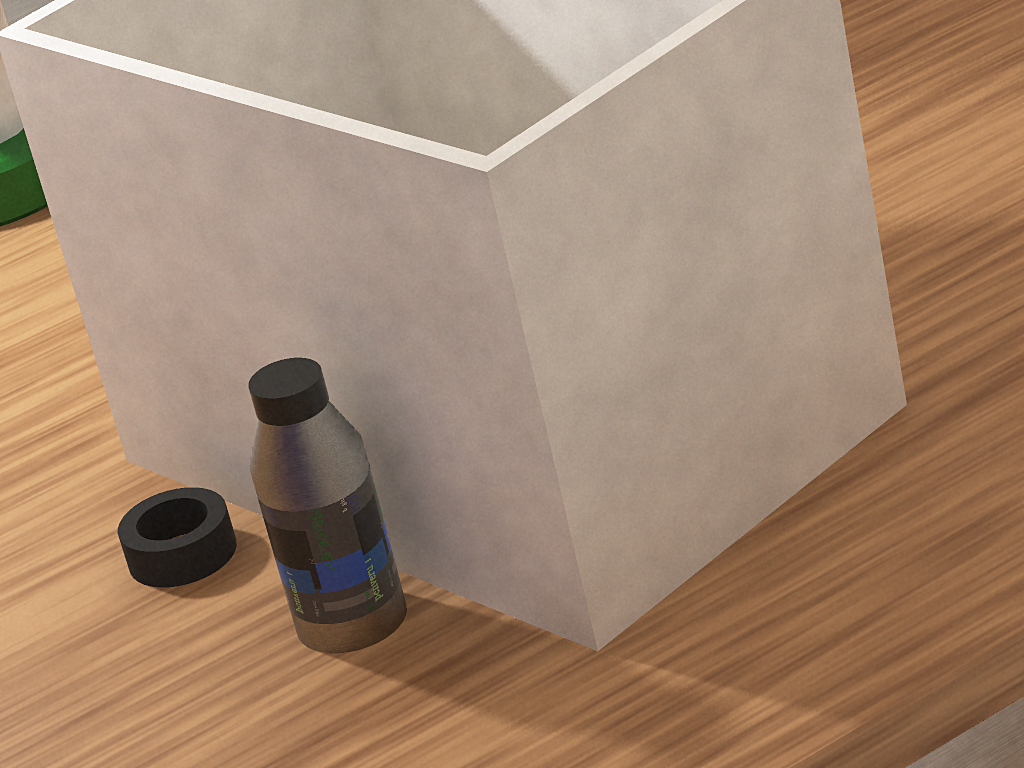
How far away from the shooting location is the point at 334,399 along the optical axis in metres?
1.39

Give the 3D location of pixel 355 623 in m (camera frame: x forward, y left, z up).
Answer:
(1.369, 0.064, -0.098)

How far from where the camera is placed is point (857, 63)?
5.694 ft

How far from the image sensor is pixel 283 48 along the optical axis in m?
1.54

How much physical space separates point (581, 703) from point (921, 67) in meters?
0.53

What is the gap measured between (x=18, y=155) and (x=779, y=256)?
54.8cm

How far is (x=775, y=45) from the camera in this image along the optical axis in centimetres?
132.9

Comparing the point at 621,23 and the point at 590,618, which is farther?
the point at 621,23

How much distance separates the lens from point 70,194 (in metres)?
1.45

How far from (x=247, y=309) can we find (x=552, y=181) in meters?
0.20

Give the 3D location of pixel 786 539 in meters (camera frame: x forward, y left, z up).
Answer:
(1.381, -0.113, -0.064)

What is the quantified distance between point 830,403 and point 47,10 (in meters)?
0.38

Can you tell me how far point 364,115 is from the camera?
1.58m

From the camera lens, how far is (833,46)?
1.35 m

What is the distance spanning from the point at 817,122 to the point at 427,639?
0.865 ft

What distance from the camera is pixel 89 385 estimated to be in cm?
160.9

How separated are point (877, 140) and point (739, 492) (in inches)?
13.20

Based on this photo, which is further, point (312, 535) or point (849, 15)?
point (849, 15)

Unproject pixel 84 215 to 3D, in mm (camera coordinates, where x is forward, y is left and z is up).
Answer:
(1454, 185, 73)

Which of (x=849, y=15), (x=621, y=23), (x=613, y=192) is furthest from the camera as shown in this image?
(x=849, y=15)

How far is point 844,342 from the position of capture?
55.41 inches

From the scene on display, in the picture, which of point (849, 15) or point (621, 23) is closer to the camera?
point (621, 23)

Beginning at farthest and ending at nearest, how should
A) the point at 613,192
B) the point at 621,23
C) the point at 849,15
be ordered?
the point at 849,15
the point at 621,23
the point at 613,192
